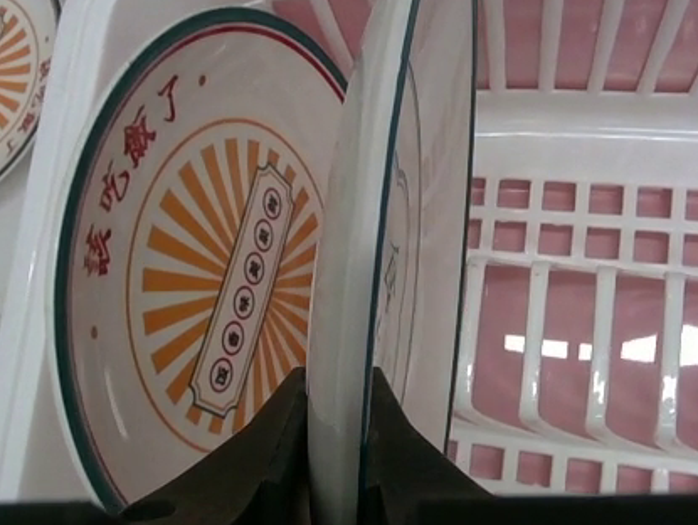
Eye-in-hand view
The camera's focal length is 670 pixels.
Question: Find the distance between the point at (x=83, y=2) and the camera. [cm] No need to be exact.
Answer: About 21 centimeters.

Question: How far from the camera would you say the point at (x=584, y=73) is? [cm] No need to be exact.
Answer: About 27 centimeters.

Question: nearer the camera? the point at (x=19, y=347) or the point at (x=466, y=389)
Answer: The point at (x=19, y=347).

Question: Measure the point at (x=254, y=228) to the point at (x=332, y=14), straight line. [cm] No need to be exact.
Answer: About 8 centimeters.

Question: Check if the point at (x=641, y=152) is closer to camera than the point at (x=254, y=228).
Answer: No.

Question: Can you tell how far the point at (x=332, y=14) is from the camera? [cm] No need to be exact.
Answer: About 24 centimeters.

